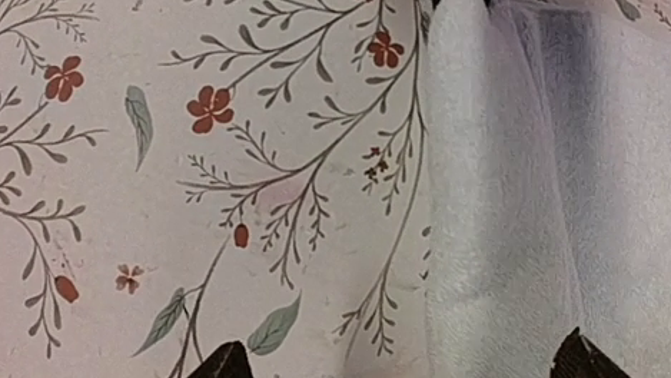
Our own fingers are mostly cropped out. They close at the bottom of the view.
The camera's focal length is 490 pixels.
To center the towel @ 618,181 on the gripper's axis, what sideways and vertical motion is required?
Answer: Shift 96 millimeters right and 22 millimeters down.
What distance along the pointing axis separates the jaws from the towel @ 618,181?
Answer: Around 104 millimeters forward.
